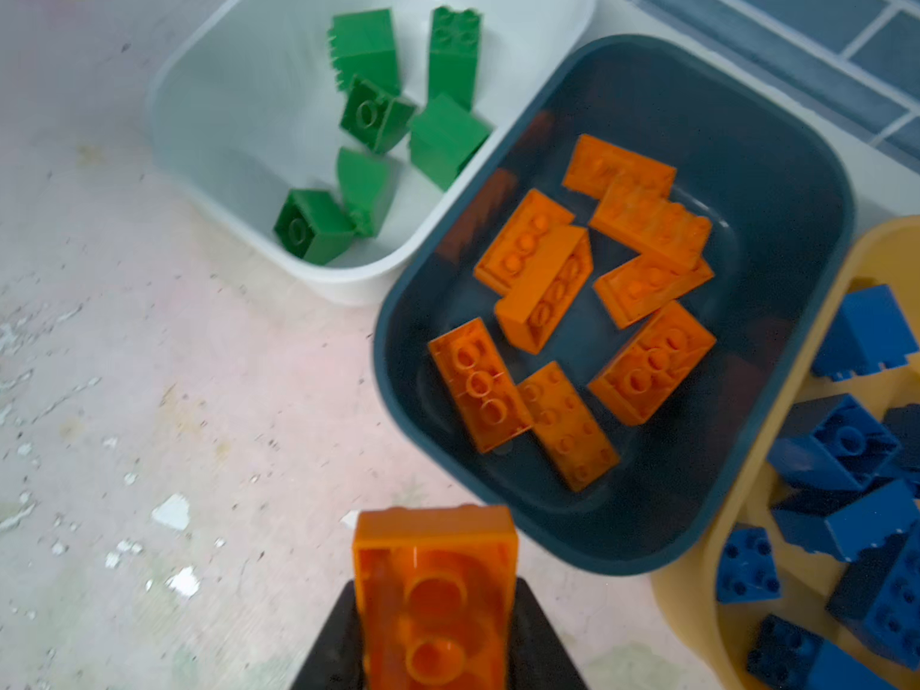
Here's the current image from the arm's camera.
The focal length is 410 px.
Q1. If the picture were gradually cropped from its right side, which of the orange brick near (670, 345) or the chunky blue plastic brick near (830, 450) would survive longer?
A1. the orange brick

Q2. Would a robot that believes the chunky blue plastic brick near (830, 450) is further right than the orange brick near (670, 345) in this view be mistaken?
A2. no

